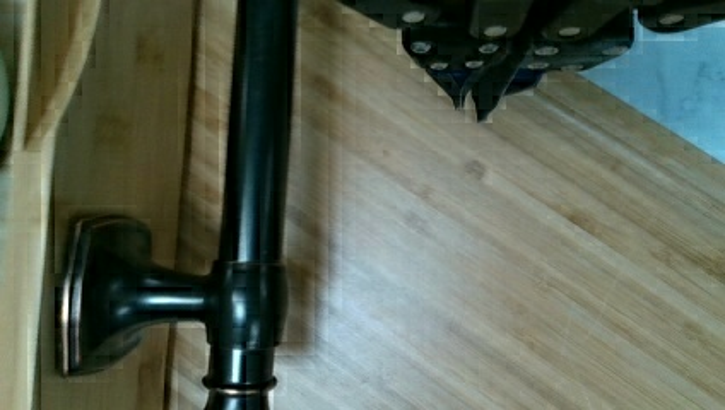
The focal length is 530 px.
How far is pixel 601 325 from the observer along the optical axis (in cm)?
23.8

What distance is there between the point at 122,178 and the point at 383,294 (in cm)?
12.1

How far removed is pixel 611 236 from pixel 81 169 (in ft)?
0.702

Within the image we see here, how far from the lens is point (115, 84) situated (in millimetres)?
182

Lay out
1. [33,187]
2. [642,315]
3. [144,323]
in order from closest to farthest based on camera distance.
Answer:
[33,187] → [144,323] → [642,315]

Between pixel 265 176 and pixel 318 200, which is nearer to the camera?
pixel 265 176

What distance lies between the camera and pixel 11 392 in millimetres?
148

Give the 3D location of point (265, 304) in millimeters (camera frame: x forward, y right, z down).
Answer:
(174, -34, 35)

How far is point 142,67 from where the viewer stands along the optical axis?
20.0 centimetres

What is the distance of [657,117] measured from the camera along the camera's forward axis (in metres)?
0.257

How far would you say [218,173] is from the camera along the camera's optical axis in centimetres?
24.9

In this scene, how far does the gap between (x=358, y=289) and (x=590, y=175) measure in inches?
4.66

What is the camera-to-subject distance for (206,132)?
25.0 cm

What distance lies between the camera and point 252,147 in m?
0.177

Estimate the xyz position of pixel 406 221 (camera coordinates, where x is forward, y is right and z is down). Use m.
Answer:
(0.244, 0.016, 0.010)

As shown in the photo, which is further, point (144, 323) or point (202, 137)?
point (202, 137)

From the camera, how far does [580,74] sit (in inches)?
9.57

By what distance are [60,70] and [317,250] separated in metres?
0.127

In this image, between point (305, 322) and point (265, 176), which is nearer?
point (265, 176)

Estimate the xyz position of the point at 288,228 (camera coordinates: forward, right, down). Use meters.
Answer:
(0.248, -0.039, 0.013)

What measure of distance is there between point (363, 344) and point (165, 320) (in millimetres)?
97

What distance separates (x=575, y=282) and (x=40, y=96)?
21.8 cm

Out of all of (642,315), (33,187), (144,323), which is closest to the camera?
(33,187)
